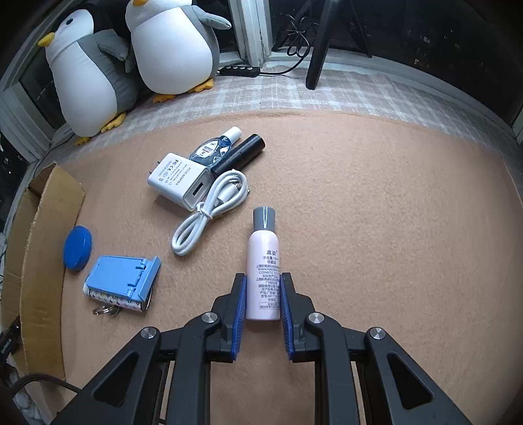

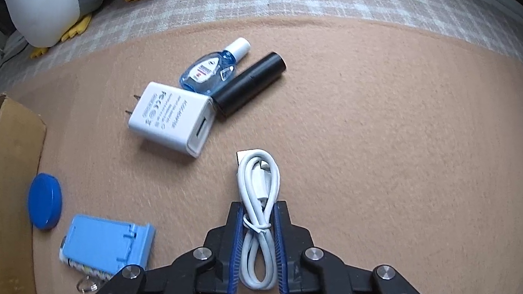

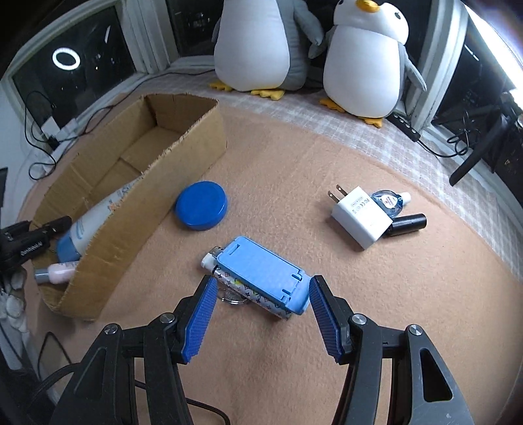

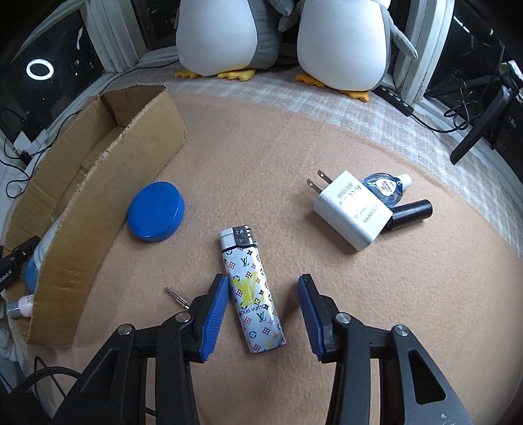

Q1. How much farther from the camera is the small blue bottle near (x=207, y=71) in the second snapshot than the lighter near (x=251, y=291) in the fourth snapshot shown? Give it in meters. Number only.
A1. 0.026

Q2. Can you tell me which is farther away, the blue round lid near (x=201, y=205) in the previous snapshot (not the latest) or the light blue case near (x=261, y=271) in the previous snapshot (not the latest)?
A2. blue round lid

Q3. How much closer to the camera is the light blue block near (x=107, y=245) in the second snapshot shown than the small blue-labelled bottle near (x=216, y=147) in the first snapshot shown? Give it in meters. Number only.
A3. 0.043

